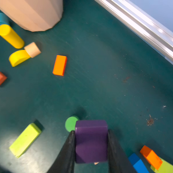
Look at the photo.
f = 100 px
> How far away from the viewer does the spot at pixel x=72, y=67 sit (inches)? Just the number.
11.0
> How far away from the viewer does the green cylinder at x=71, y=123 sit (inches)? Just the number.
8.6
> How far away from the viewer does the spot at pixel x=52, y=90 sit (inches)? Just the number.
10.4
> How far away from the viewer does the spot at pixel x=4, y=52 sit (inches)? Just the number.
11.3
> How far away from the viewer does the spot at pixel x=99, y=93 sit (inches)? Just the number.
10.4
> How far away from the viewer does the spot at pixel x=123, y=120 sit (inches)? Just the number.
9.9
